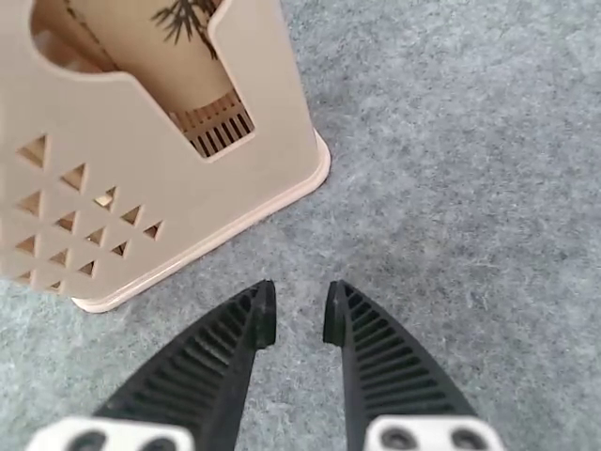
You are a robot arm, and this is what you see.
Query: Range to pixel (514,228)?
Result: 17.8 centimetres
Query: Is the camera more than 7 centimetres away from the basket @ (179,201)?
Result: yes
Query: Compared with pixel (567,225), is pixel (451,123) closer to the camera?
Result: no
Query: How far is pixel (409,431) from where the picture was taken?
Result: 7.1 centimetres
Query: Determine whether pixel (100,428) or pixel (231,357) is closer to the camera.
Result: pixel (100,428)
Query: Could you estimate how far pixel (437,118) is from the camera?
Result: 20.5 centimetres
